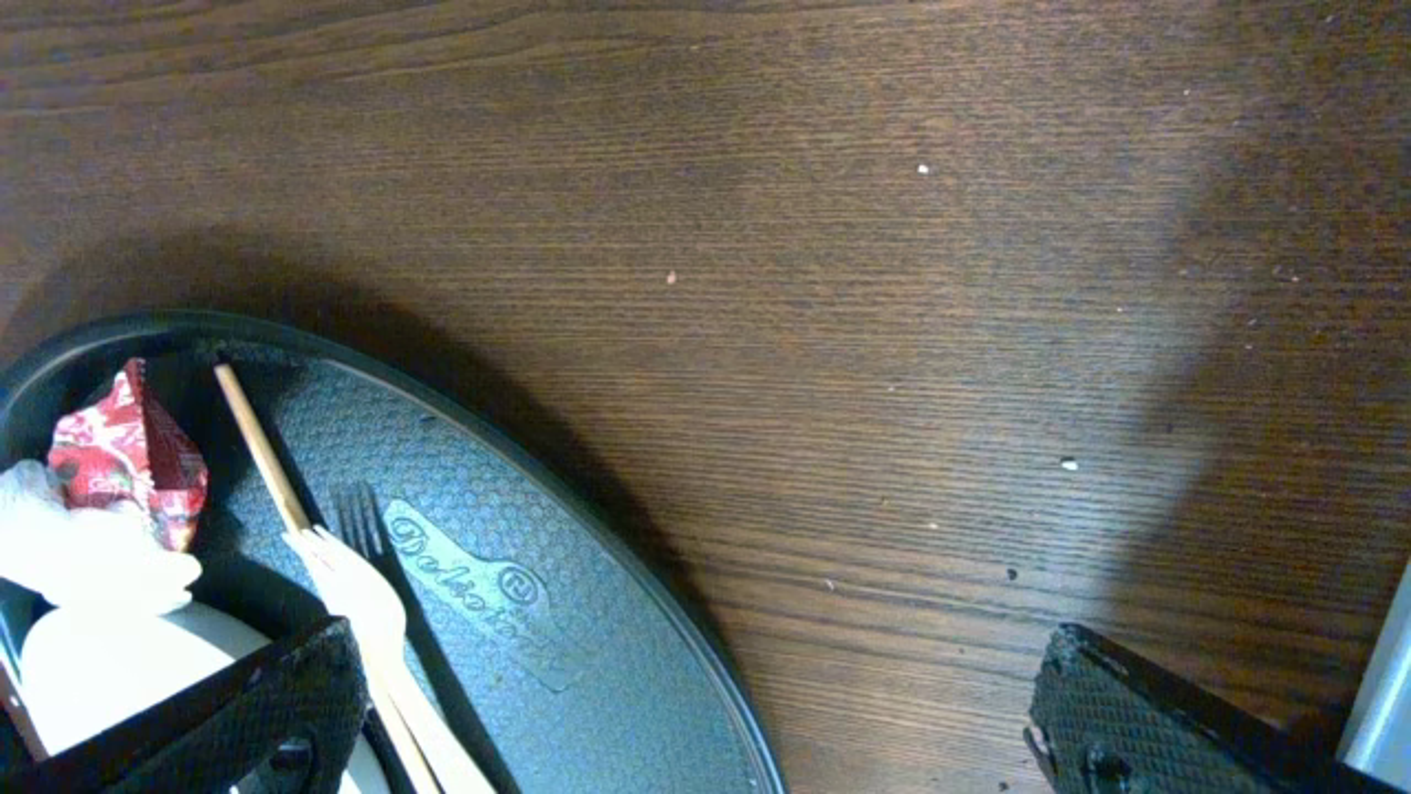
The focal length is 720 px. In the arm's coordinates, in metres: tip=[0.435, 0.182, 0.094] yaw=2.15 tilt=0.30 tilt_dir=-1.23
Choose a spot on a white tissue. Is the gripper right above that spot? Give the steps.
White tissue: pixel (84, 554)
Where the gripper would land: (814, 397)
Gap right in the picture ≈ -0.251 m
Gap up in the picture ≈ -0.076 m
Picture right, in the arm's axes = (cos(yaw), sin(yaw)) = (cos(2.15), sin(2.15)) = (-0.547, 0.837)
Picture up, in the arm's axes = (-sin(yaw), cos(yaw)) = (-0.837, -0.547)
Move = gap right · picture right + gap up · picture up = -0.251 · (-0.547, 0.837) + (-0.076) · (-0.837, -0.547) = (0.201, -0.169) m
New position = tip + move = (0.435, 0.182) + (0.201, -0.169) = (0.636, 0.013) m
Length of the move = √(0.201² + (-0.169)²) = 0.263 m
Lined up (within 0.02 m)? 0.263 ≥ 0.02, so no
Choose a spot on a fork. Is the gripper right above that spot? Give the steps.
Fork: pixel (419, 715)
Where the gripper would land: (814, 397)
Gap right in the picture ≈ -0.138 m
Gap up in the picture ≈ -0.140 m
Picture right, in the arm's axes = (cos(yaw), sin(yaw)) = (cos(2.15), sin(2.15)) = (-0.547, 0.837)
Picture up, in the arm's axes = (-sin(yaw), cos(yaw)) = (-0.837, -0.547)
Move = gap right · picture right + gap up · picture up = -0.138 · (-0.547, 0.837) + (-0.140) · (-0.837, -0.547) = (0.193, -0.039) m
New position = tip + move = (0.435, 0.182) + (0.193, -0.039) = (0.628, 0.143) m
Length of the move = √(0.193² + (-0.039)²) = 0.197 m
Lined up (within 0.02 m)? 0.197 ≥ 0.02, so no
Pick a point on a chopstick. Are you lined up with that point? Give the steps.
Chopstick: pixel (267, 462)
Where the gripper would land: (814, 397)
Gap right in the picture ≈ -0.185 m
Gap up in the picture ≈ -0.042 m
Picture right, in the arm's axes = (cos(yaw), sin(yaw)) = (cos(2.15), sin(2.15)) = (-0.547, 0.837)
Picture up, in the arm's axes = (-sin(yaw), cos(yaw)) = (-0.837, -0.547)
Move = gap right · picture right + gap up · picture up = -0.185 · (-0.547, 0.837) + (-0.042) · (-0.837, -0.547) = (0.136, -0.132) m
New position = tip + move = (0.435, 0.182) + (0.136, -0.132) = (0.571, 0.050) m
Length of the move = √(0.136² + (-0.132)²) = 0.190 m
Lined up (within 0.02 m)? 0.190 ≥ 0.02, so no
